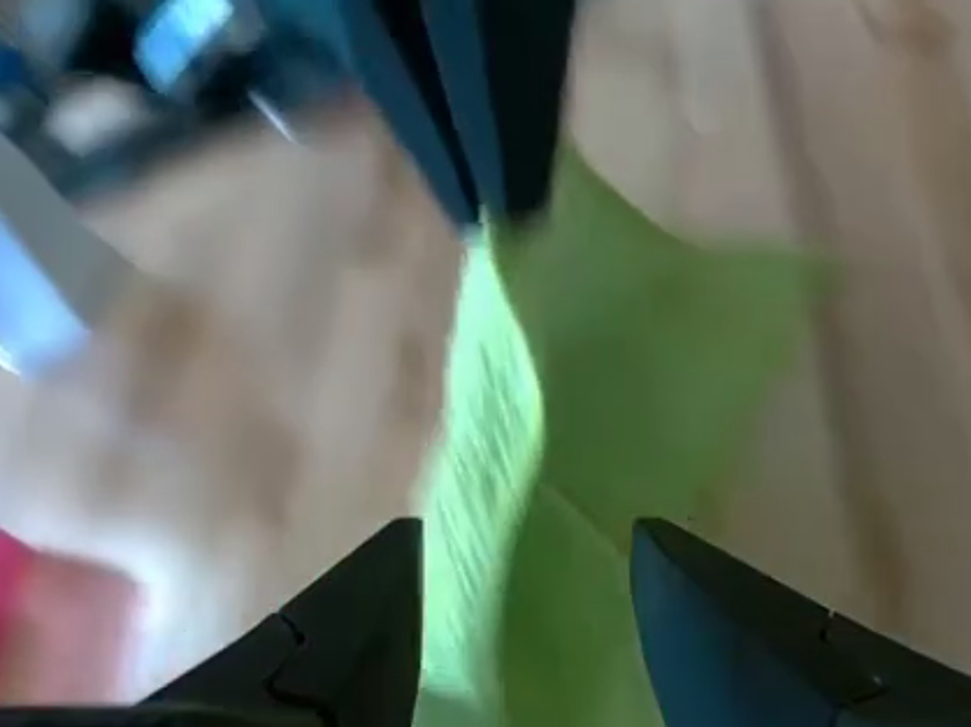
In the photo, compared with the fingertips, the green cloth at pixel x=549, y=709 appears lower.
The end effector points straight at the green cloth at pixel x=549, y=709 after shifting 13mm right and 99mm down.
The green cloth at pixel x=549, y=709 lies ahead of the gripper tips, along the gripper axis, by 82mm.
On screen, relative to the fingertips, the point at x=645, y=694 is lower.
